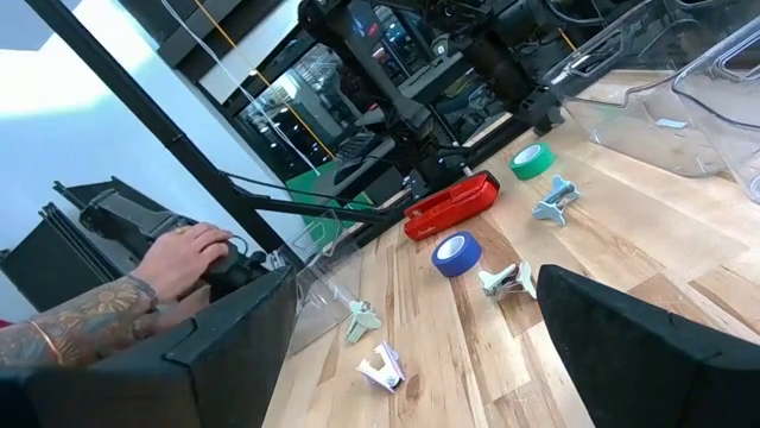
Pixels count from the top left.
Query: Which vertical edge of the picture, left or right, is furthest from the green tape roll? Format: JSON
Result: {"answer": "left"}
Query: If a pan meant to centre the green tape roll went the wrong way, which edge of the view would the green tape roll drift toward, right or left? Format: JSON
Result: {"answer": "right"}
